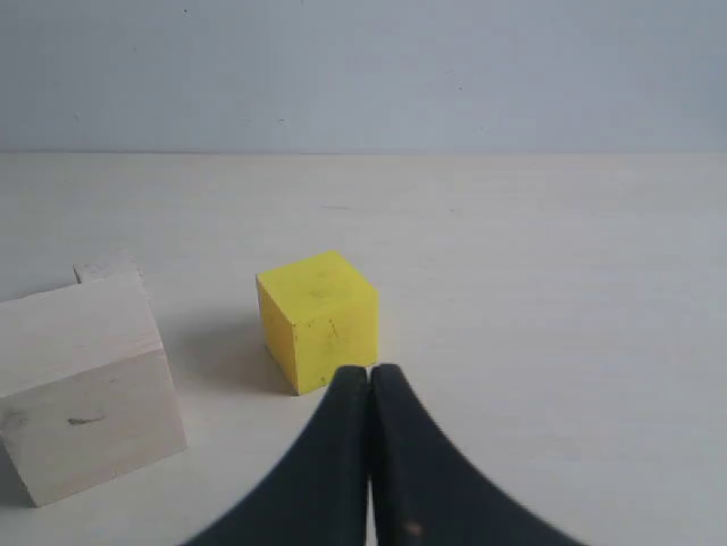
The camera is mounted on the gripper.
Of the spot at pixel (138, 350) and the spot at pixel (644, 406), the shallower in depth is the spot at pixel (138, 350).
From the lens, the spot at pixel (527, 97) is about 63.4 centimetres away.
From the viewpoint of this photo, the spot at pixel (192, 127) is 67.2 centimetres away.
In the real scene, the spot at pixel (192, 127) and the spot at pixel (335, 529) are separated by 66.5 centimetres, point to point.
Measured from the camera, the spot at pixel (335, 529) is 6.3 centimetres away.
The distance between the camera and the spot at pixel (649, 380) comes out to 36.9 centimetres.
